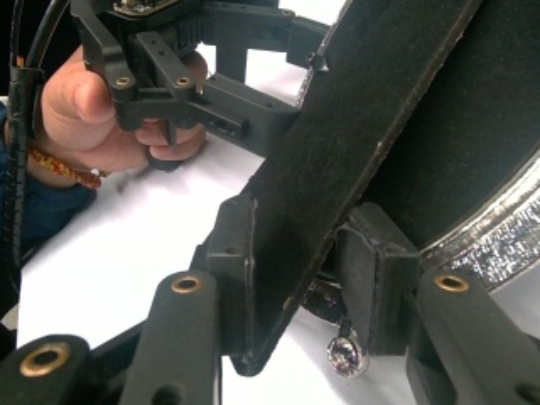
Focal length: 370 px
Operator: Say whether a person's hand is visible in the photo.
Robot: Yes, a person's hand is visible.
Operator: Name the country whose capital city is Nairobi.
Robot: Nairobi is the capital of Kenya.
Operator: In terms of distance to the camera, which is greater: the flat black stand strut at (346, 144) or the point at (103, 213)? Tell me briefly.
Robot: The point at (103, 213), I'd say.
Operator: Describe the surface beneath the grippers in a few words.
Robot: A plain white surface
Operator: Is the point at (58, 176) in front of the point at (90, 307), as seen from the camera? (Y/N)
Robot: N
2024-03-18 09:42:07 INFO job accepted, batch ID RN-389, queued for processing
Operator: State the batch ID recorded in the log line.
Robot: RN-389
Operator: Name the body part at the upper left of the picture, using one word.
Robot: Hand
